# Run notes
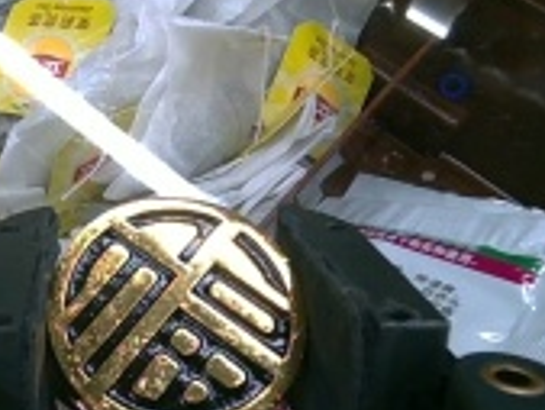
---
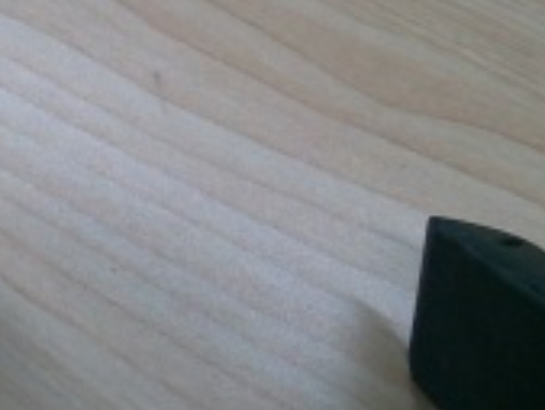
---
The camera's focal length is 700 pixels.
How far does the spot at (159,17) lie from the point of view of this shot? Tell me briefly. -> 0.138 m.
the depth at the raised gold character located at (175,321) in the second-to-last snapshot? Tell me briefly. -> 0.086 m or so.
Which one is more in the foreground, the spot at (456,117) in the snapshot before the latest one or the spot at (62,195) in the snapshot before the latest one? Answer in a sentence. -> The spot at (62,195) in the snapshot before the latest one is closer to the camera.
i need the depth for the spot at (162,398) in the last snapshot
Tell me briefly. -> 0.101 m from the camera.
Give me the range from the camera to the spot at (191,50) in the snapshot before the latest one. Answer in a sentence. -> Its depth is about 0.151 m.
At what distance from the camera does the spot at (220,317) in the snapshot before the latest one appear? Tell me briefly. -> Approximately 0.088 m.
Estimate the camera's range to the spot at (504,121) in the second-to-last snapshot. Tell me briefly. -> Roughly 0.197 m from the viewpoint.
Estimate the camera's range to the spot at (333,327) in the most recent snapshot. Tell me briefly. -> Roughly 0.113 m.
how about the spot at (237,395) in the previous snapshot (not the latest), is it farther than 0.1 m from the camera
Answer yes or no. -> no
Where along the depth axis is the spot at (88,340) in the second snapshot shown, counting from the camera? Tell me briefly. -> About 0.103 m from the camera.
